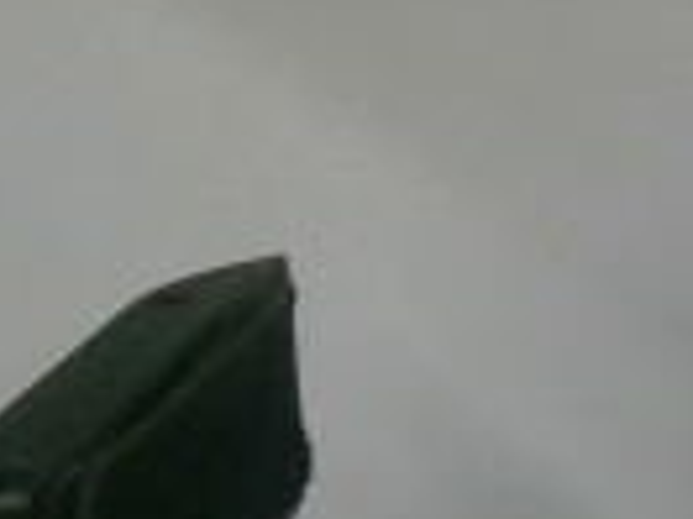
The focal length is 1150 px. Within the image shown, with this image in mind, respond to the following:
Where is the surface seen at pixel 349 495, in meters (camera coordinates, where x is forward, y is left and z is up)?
(0.174, -0.001, -0.035)

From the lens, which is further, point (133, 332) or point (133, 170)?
point (133, 170)

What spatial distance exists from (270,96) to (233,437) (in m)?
0.158

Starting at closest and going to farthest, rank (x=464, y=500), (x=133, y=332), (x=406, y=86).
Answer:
(x=133, y=332), (x=464, y=500), (x=406, y=86)

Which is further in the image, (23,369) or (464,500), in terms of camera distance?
(23,369)

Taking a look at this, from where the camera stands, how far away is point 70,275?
218 millimetres

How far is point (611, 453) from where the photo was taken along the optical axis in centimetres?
16.5

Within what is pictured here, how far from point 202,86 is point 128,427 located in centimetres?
17.5

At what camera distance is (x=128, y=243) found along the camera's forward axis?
0.219 meters

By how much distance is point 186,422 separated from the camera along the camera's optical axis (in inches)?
3.13

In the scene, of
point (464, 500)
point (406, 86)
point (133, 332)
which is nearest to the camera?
point (133, 332)

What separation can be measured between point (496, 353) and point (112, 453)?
117 millimetres

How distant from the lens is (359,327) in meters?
0.194

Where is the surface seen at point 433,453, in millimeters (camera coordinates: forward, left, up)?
(174, -13, -29)

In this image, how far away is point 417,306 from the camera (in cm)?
19.3

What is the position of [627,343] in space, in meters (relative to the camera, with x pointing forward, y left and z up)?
(0.177, -0.044, -0.013)

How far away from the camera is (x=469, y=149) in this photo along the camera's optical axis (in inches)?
8.40

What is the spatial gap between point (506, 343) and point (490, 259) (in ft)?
0.059

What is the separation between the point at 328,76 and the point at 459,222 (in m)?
0.051

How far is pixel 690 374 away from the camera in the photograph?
17.0cm

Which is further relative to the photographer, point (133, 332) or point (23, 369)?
point (23, 369)

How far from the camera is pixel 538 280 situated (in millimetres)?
190

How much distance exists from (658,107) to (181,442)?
152 millimetres
